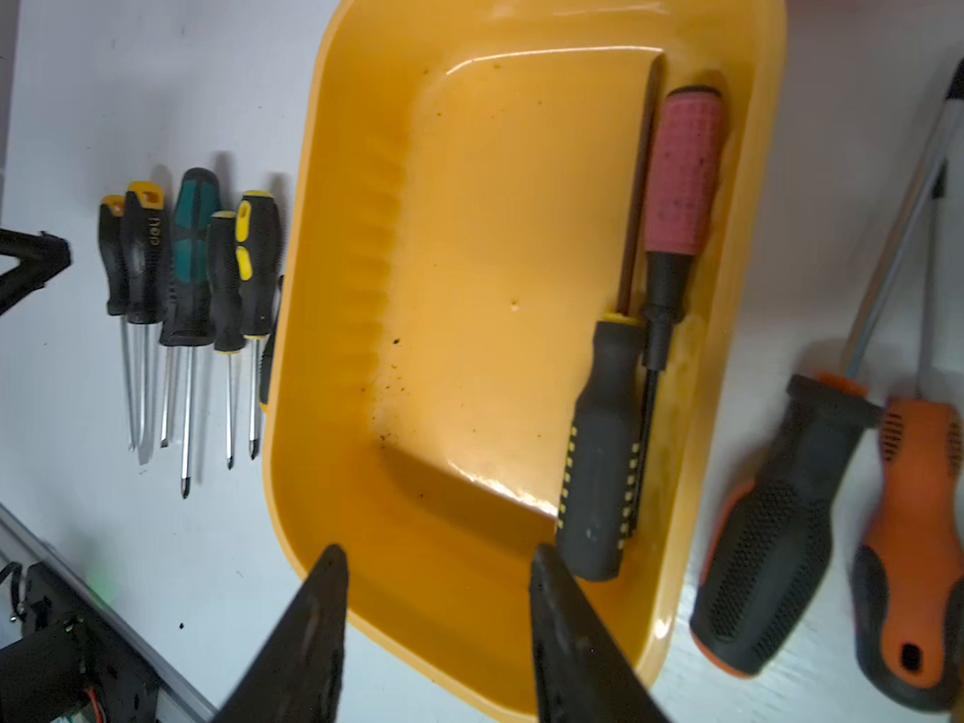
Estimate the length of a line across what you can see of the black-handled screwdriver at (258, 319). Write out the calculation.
Actual size ≈ 15.2 cm
Edges: (258, 191), (258, 452)
Size in pixels = 452 − 191 = 261 px
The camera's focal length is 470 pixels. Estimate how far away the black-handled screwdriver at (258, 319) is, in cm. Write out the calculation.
Depth = focal length × actual size / size in pixels = 470 × 15.2 / 261 = 27.4 cm
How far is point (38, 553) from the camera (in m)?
0.438
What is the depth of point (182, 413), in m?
0.341
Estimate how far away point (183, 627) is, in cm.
33.7
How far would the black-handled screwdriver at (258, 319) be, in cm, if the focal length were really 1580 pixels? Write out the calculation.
Depth = focal length × actual size / size in pixels = 1580 × 15.2 / 261 = 92.0 cm
